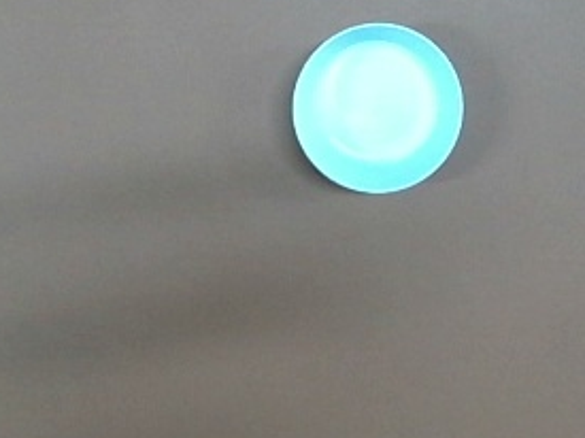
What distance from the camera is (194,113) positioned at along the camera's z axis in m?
0.634

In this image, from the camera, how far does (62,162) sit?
0.650 meters

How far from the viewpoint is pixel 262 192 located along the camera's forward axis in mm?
645

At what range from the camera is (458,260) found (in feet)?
2.118

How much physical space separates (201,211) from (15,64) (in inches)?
7.04

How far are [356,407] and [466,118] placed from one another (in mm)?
253

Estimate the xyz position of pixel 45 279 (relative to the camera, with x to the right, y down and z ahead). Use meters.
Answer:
(-0.198, 0.049, 0.675)

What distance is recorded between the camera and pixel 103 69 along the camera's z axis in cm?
63.1

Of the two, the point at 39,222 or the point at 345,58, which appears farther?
the point at 39,222

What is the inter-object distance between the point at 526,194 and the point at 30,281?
0.401m

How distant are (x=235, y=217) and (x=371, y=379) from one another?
0.569ft

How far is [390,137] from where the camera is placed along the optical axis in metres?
0.618

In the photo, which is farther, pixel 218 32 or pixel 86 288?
pixel 86 288

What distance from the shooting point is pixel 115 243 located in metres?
0.663

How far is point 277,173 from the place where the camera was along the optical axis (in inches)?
25.21

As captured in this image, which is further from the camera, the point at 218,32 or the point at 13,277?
the point at 13,277

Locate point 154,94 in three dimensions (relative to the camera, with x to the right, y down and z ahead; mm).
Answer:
(-104, -95, 633)

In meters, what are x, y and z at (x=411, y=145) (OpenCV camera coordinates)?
(0.090, -0.055, 0.615)

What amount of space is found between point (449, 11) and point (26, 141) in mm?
339

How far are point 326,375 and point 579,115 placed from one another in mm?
287

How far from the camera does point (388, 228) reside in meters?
0.644
